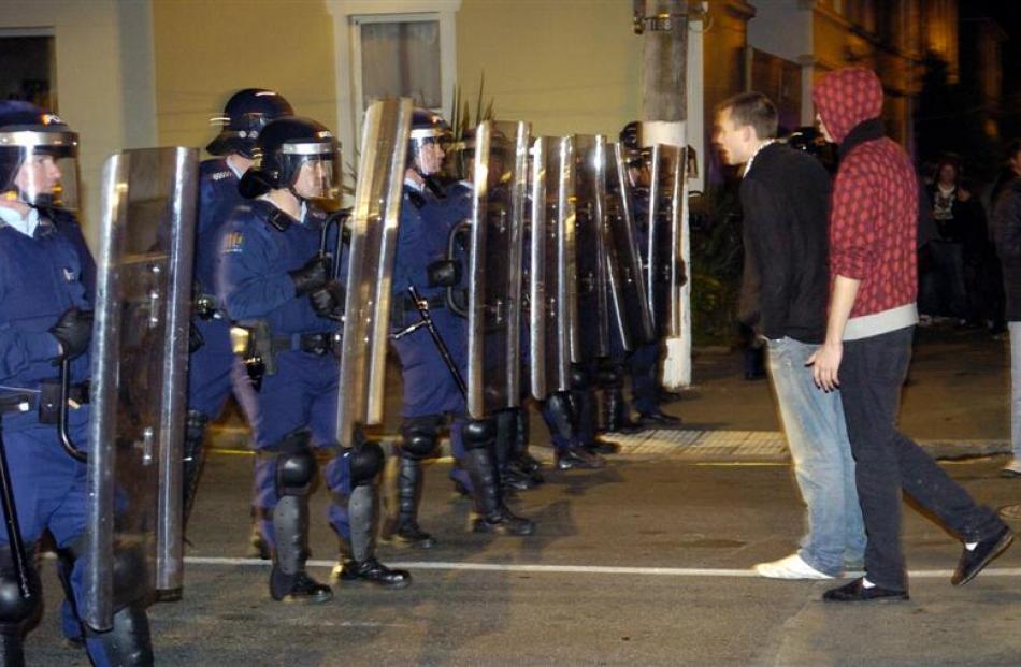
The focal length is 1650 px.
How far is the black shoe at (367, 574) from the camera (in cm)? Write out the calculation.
Edge pixels: (332, 569), (410, 576)
True span parallel to the image plane ≈ 32.6 cm
Apparent span = √((410 - 332)² + (576 - 569)²) = 78 px
Depth = focal length × true span / apparent span = 1650 × 32.6 / 78 = 689.6 cm
